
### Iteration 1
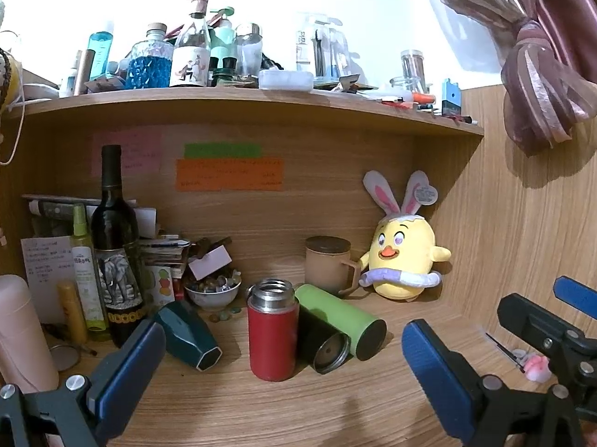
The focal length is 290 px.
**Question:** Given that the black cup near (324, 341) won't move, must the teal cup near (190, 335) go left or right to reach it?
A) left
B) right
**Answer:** B)

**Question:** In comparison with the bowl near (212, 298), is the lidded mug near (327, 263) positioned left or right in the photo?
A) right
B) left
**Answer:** A)


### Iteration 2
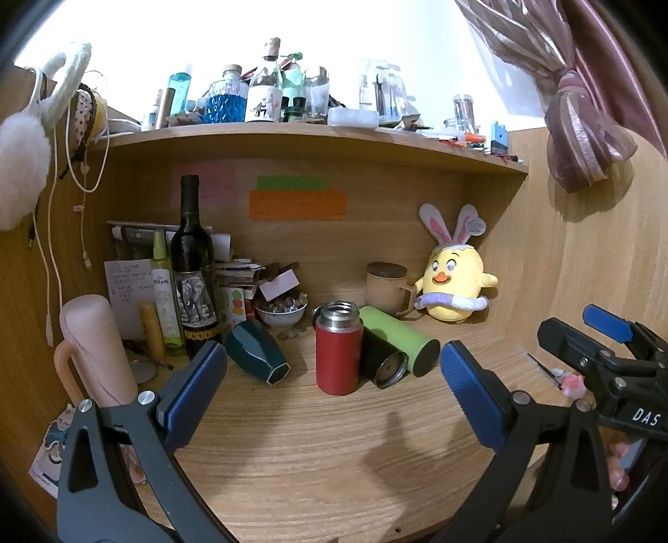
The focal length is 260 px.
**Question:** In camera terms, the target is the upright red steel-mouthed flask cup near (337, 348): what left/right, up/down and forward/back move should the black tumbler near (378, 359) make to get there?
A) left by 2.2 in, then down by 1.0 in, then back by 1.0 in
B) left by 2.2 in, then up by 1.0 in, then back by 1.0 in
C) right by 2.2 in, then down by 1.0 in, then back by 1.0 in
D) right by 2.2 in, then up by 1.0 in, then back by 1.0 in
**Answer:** B)

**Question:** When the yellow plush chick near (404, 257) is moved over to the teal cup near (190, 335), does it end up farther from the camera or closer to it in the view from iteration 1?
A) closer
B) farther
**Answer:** A)

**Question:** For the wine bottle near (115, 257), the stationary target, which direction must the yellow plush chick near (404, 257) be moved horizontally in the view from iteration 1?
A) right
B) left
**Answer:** B)

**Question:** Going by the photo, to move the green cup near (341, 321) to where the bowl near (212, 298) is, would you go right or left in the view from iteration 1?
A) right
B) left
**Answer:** B)

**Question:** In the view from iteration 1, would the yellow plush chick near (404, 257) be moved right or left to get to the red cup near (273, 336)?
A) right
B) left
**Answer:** B)

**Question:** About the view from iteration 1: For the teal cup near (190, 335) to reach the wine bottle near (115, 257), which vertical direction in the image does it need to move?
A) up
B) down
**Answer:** A)

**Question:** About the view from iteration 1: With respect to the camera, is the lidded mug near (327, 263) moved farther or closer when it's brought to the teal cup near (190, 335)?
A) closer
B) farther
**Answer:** A)

